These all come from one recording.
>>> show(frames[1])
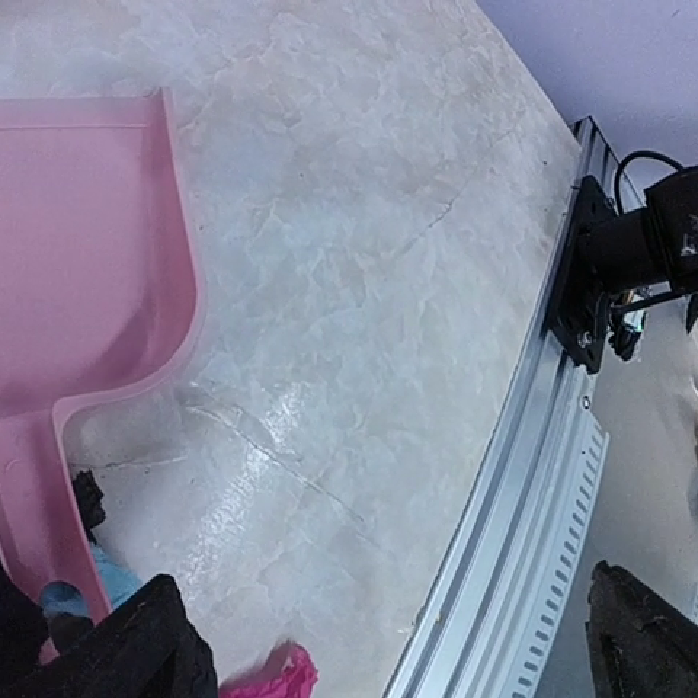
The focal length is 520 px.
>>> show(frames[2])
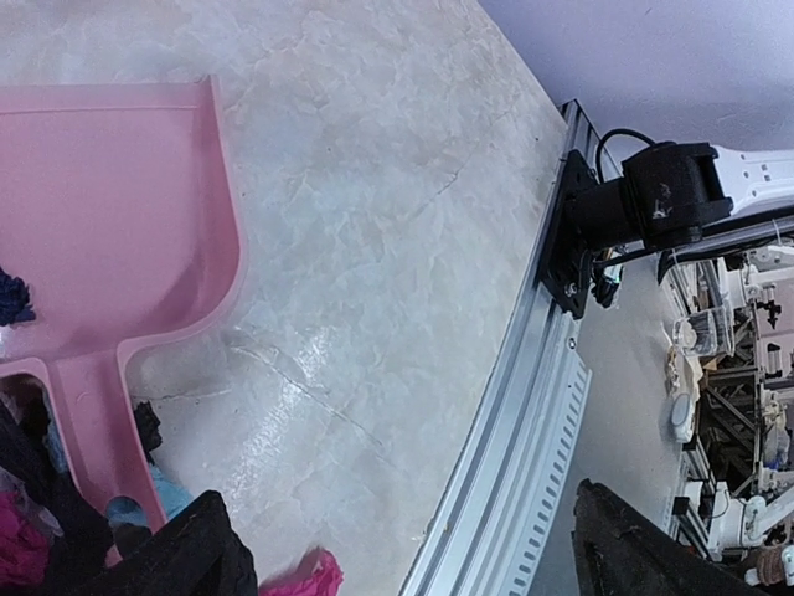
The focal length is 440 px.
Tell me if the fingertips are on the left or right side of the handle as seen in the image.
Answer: Right.
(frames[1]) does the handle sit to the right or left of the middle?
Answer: Left.
